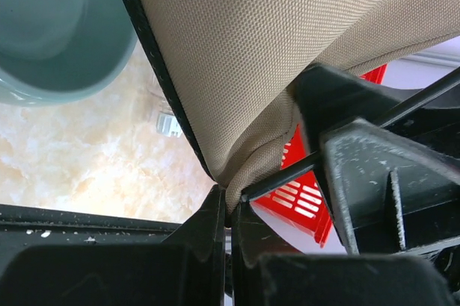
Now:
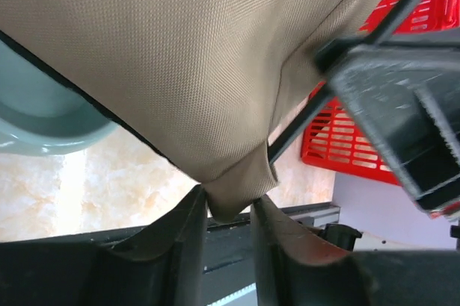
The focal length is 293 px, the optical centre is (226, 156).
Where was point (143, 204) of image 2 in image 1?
[75, 188]
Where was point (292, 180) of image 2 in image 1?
hidden
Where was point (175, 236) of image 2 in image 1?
on the gripper
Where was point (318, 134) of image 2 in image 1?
hidden
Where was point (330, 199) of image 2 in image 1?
hidden
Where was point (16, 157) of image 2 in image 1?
out of view
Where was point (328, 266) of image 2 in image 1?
on the gripper
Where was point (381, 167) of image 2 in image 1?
[295, 207]
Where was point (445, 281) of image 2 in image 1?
on the gripper
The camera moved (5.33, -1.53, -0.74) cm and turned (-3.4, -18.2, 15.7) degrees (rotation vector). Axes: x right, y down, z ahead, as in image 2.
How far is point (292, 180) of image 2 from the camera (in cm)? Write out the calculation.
Same point in image 1: hidden, so can't triangulate
Depth by eye ~ 63.5 cm
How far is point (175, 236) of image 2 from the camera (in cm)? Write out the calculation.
Same point in image 1: it moves with the camera, so can't triangulate
Depth by eye ~ 8.3 cm
